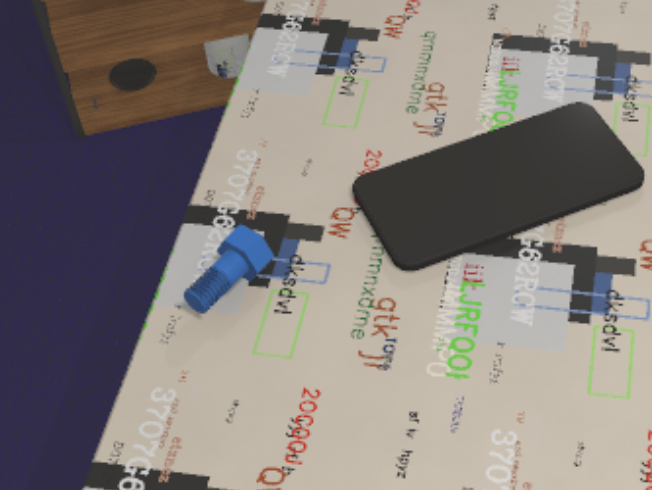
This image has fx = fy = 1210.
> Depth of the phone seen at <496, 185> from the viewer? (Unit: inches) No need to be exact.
27
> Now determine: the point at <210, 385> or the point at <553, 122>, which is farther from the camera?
point at <553, 122>
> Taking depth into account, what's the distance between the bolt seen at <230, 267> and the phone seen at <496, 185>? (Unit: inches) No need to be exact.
6
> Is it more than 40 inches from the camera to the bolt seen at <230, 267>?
No
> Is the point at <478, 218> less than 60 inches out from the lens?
Yes
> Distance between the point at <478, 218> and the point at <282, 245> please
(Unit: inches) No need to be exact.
4
